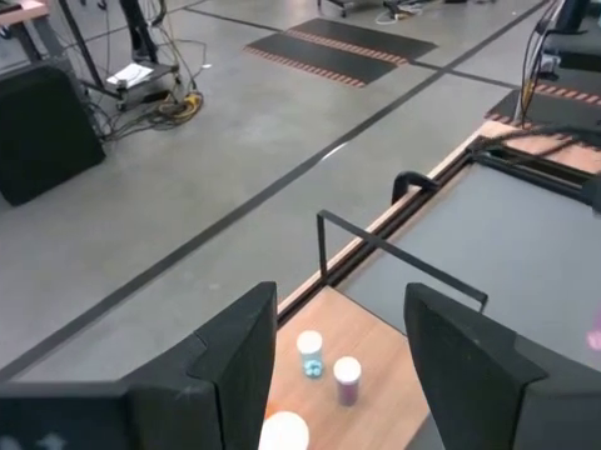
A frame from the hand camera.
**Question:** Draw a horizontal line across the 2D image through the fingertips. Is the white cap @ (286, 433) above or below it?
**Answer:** below

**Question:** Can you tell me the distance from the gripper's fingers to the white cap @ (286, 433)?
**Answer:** 30.5 cm

